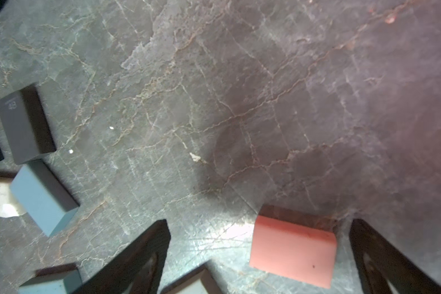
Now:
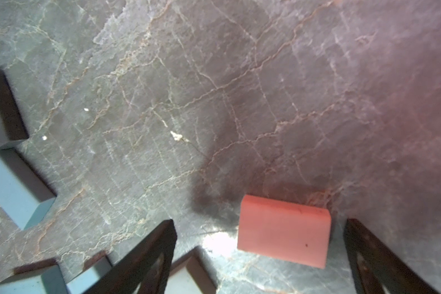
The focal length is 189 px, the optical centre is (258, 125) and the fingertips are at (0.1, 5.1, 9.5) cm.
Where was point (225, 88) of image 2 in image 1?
[242, 116]
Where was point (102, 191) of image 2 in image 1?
[122, 203]
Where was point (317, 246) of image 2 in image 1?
[323, 268]
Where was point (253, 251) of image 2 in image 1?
[263, 268]
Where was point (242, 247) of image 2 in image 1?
[253, 263]
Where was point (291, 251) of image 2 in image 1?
[298, 270]
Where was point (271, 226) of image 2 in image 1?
[280, 245]
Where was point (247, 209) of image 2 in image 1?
[258, 228]
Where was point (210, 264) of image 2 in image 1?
[221, 277]
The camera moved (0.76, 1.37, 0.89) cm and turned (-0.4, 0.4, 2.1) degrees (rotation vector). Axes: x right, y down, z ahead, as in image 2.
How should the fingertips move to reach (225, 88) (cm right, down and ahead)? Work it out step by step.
Same point in image 1: (242, 116)
Lens distortion: small
Corrected for the turn = (242, 116) rotated by (0.4, -0.4, -2.1) degrees = (240, 115)
Shift in y = 115 - 88 = 27 px
Pixels from centre = 115 - 125 = -10 px
Depth = (focal length * move down - pixels from centre * move ahead) / shift = (189 * 1.37 - (-10) * 0.89) / 27 = (258.93 - (-8.9)) / 27 = 267.83 / 27 = 9.9 cm
Right of the camera = (x - centre x) * depth / focal length = (225 - 258) * 9.9 / 189 = -1.7 cm
Down from the camera = (y - centre y) * depth / focal length = (88 - 125) * 9.9 / 189 = -1.9 cm
From the fingertips = (right, down, depth) - fingertips = (-1.7, -1.9, 9.9) - (0.1, 5.1, 9.5) = (-1.8, -7.0, 0.4) cm
Would closing now pinch that exact spot? no
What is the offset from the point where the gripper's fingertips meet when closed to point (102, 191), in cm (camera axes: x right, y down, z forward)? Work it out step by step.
Same point in image 1: (122, 203)
Lens distortion: small
Corrected for the turn = (122, 203) rotated by (0.4, -0.4, -2.1) degrees = (123, 207)
Shift in x = 123 - 102 = 21 px
Pixels from centre = 123 - 258 = -135 px
Depth = (focal length * move right - pixels from centre * move ahead) / shift = (189 * 0.76 - (-135) * 0.89) / 21 = (143.64 - (-120.15)) / 21 = 263.79 / 21 = 12.6 cm
Right of the camera ~ -10.5 cm
Down from the camera ~ 4.1 cm
From the fingertips = (right, down, depth) - fingertips = (-10.5, 4.1, 12.6) - (0.1, 5.1, 9.5) = (-10.6, -1.0, 3.1) cm
Would closing now pinch that exact spot? no
